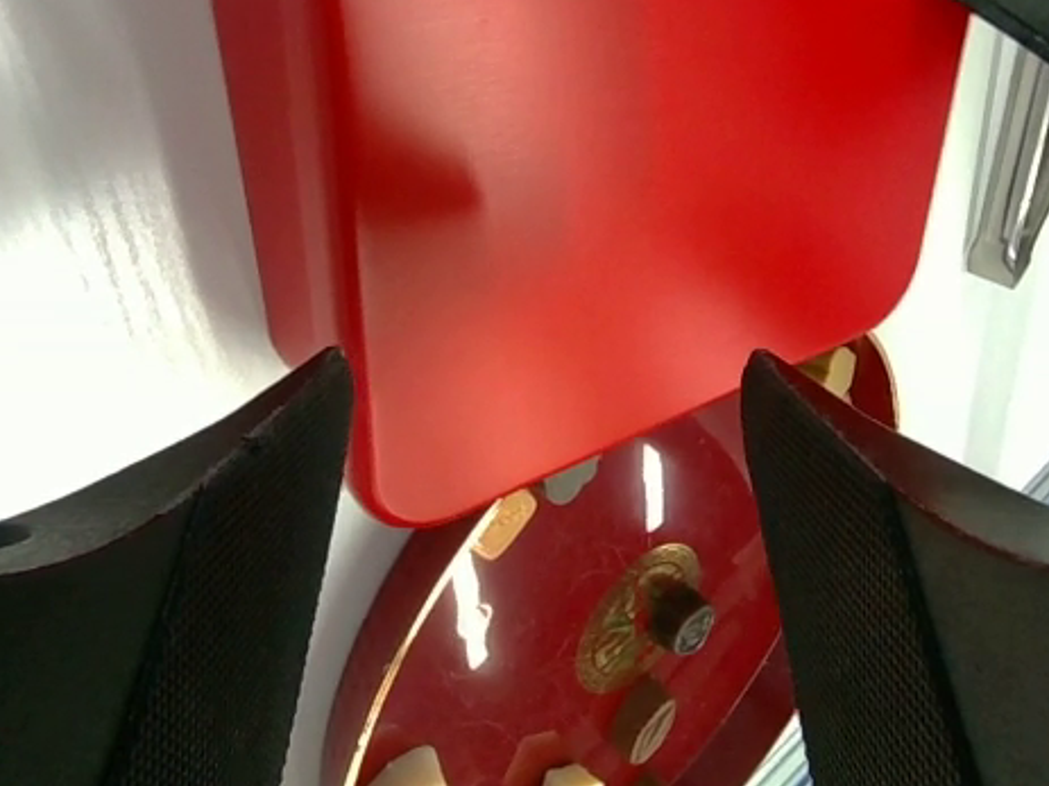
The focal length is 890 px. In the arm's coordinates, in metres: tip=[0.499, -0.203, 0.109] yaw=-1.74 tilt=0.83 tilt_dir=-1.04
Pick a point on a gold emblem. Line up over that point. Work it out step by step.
Gold emblem: at (615, 653)
Going straight down, the gripper lands at: (463, 322)
Gap right in the image ≈ 0.115 m
Gap up in the image ≈ -0.214 m
Image right, in the arm's axes = (cos(yaw), sin(yaw)) = (cos(-1.74), sin(-1.74)) = (-0.168, -0.986)
Image up, in the arm's axes = (-sin(yaw), cos(yaw)) = (0.986, -0.168)
Move = gap right * image right + gap up * image up = 0.115 * (-0.168, -0.986) + (-0.214) * (0.986, -0.168) = (-0.230, -0.077) m
New position = tip + move = (0.499, -0.203) + (-0.230, -0.077) = (0.269, -0.280) m
Distance to move = sqrt((-0.230)^2 + (-0.077)^2) = 0.243 m
Already lined up (within 0.02 m)? 0.243 >= 0.02, so no
